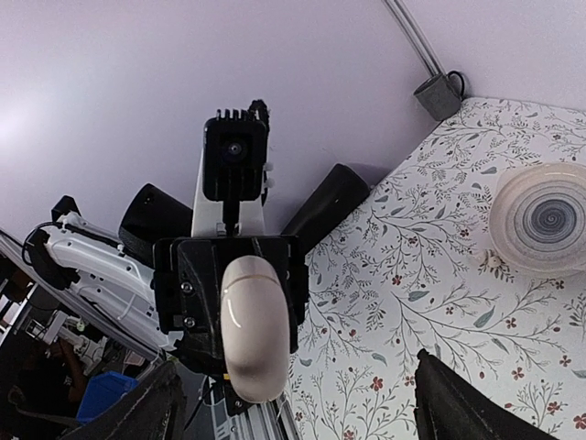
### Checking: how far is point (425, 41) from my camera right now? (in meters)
Approximately 0.616m.

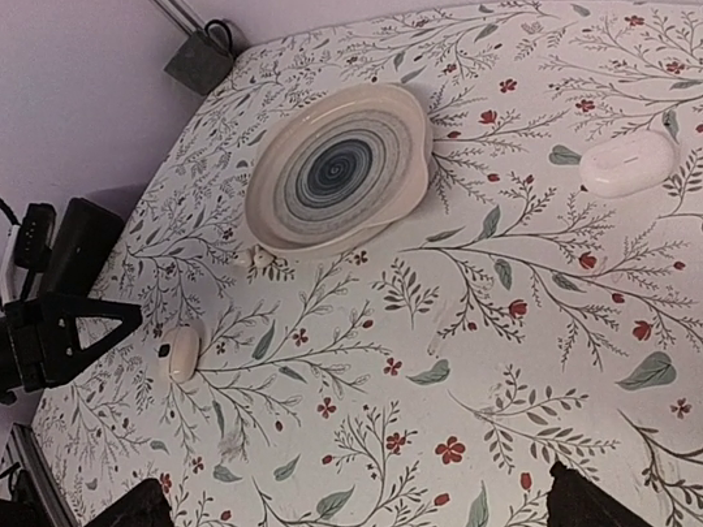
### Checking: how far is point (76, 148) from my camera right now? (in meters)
Approximately 0.586m.

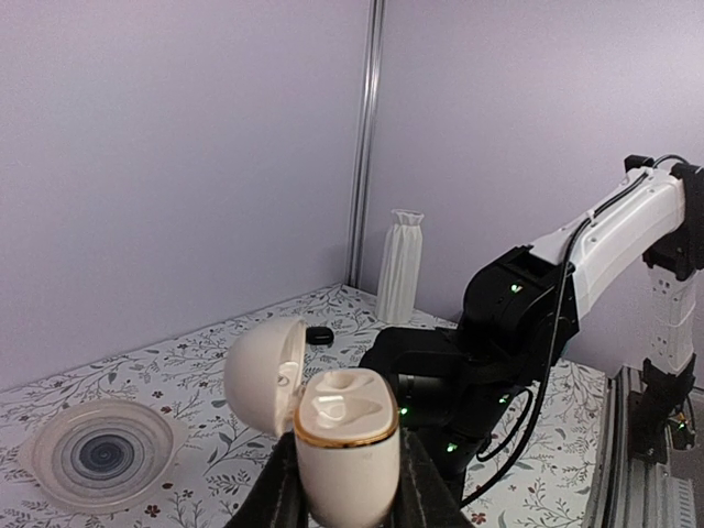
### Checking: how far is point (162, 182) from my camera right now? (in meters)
Approximately 0.565m.

